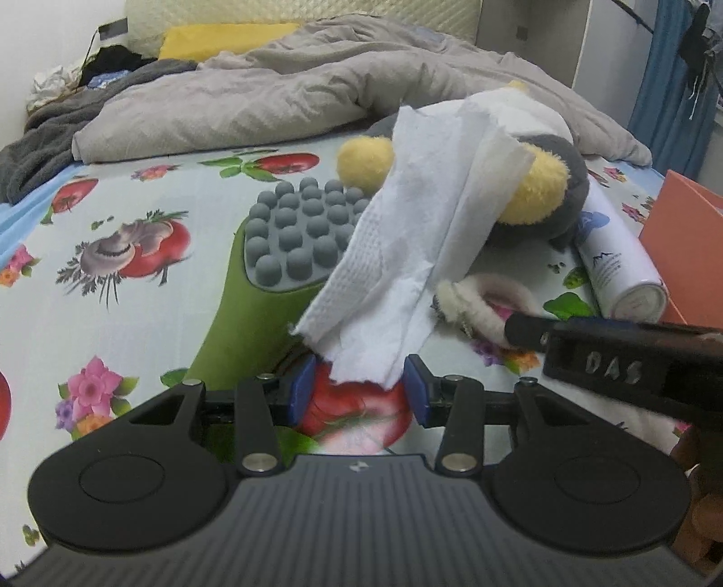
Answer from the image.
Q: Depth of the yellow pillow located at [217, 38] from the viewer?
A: 42.0 inches from the camera.
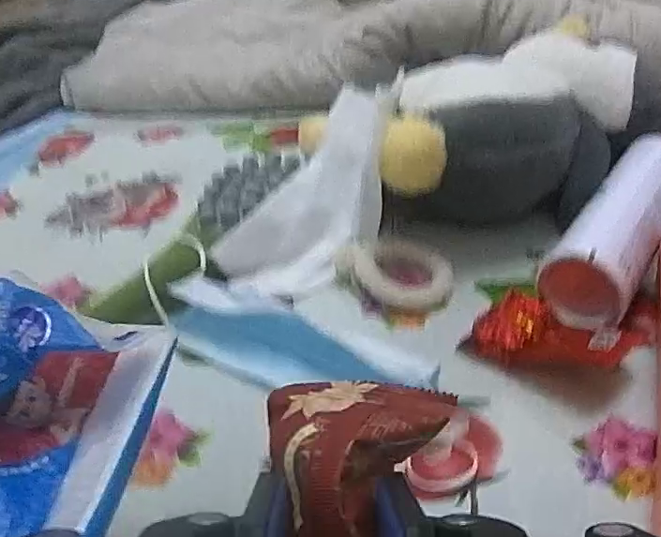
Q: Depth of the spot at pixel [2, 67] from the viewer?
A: 36.4 inches from the camera.
